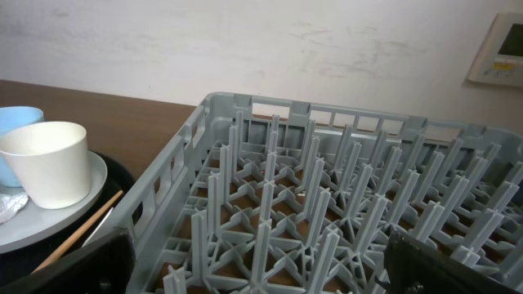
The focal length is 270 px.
whats the distance to the white tissue at (13, 202) from the gripper fingers
Answer in m. A rough figure will do. I estimate 0.37 meters.
